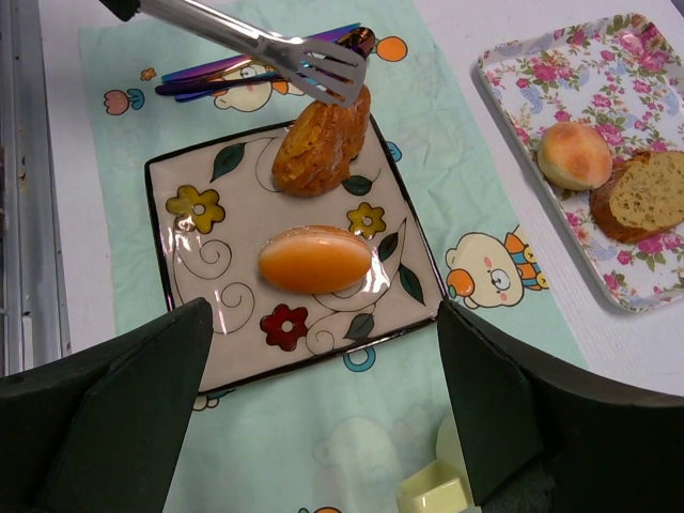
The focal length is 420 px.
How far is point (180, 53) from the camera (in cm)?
43.0
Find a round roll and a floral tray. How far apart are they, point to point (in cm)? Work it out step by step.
Round roll: pixel (573, 155), depth: about 35.6 cm
Floral tray: pixel (217, 207), depth: about 36.3 cm
Gap across the image: about 31.0 cm
Depth gap = 36.3 - 35.6 = 0.7 cm
Distance = sqrt(gap across the image^2 + depth gap^2) = sqrt(31.0^2 + 0.7^2) = 31.0 cm
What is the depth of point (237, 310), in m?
0.333
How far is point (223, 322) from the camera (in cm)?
32.9
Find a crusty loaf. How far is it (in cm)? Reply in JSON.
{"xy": [637, 205], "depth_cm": 36.4}
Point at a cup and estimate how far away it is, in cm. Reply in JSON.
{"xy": [438, 488], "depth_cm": 21.9}
